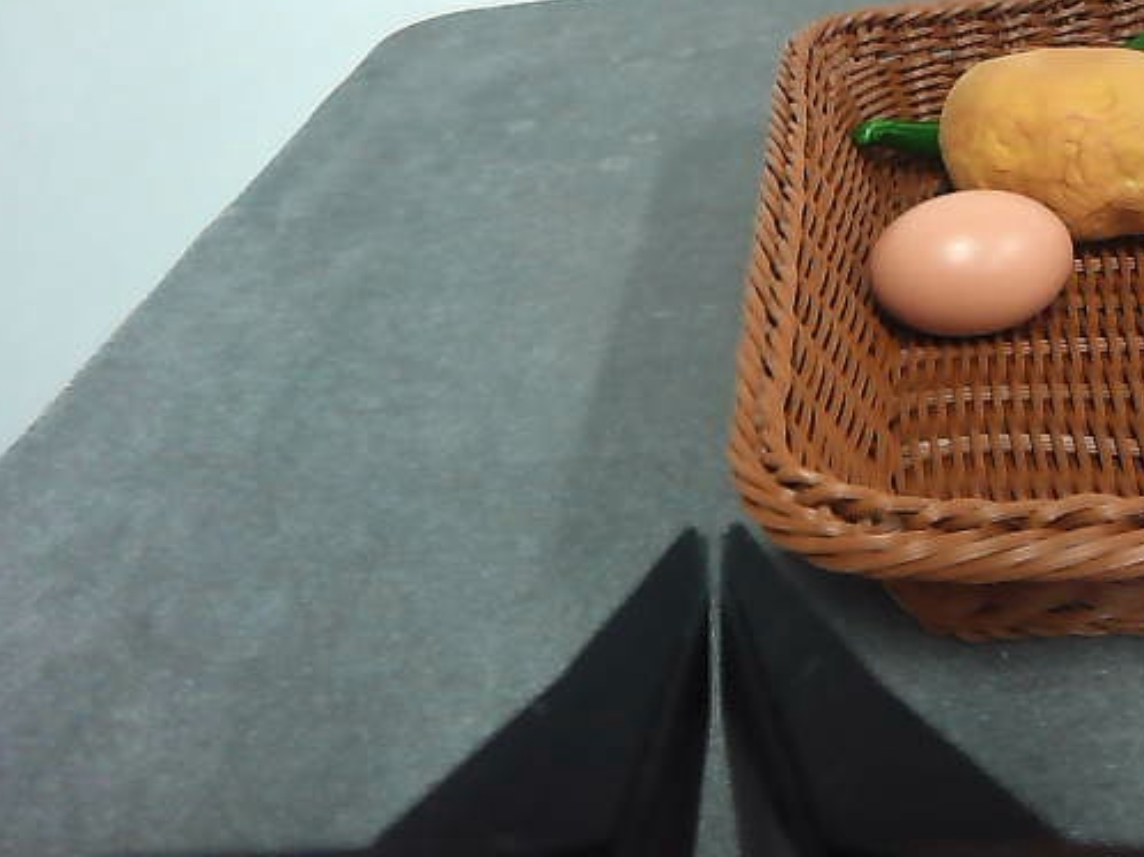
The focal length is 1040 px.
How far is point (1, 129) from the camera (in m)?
0.773
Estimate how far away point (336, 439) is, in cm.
34.1
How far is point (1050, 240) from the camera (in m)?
0.300
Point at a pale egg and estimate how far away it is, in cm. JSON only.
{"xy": [972, 263], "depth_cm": 29.8}
